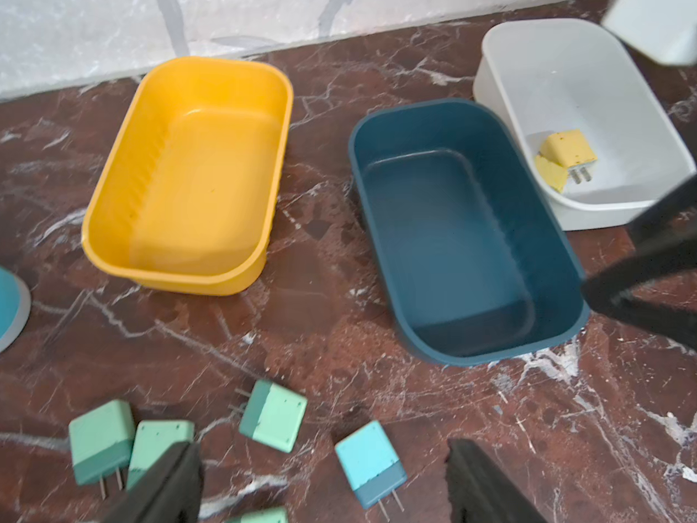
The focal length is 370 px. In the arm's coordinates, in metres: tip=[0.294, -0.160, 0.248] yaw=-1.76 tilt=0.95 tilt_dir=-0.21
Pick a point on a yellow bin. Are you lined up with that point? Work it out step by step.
Yellow bin: pixel (181, 208)
Going straight down, the gripper lands at: (312, 457)
Gap right in the image ≈ -0.143 m
Gap up in the image ≈ 0.223 m
Image right, in the arm's axes = (cos(yaw), sin(yaw)) = (cos(-1.76), sin(-1.76)) = (-0.188, -0.982)
Image up, in the arm's axes = (-sin(yaw), cos(yaw)) = (0.982, -0.188)
Move = gap right × image right + gap up × image up = -0.143 × (-0.188, -0.982) + 0.223 × (0.982, -0.188) = (0.246, 0.099) m
Goal = tip + move = (0.294, -0.160) + (0.246, 0.099) = (0.540, -0.061) m
Distance to move = √(0.246² + 0.099²) = 0.265 m
Lined up (within 0.02 m)? 0.265 ≥ 0.02, so no
